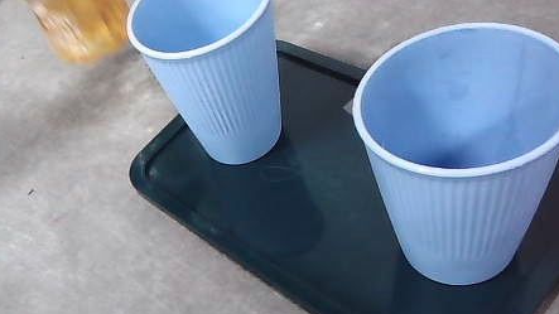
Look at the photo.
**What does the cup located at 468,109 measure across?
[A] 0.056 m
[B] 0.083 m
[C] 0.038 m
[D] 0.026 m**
B

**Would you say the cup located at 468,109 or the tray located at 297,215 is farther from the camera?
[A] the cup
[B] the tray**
B

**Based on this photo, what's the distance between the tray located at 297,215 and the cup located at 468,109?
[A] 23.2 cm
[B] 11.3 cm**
B

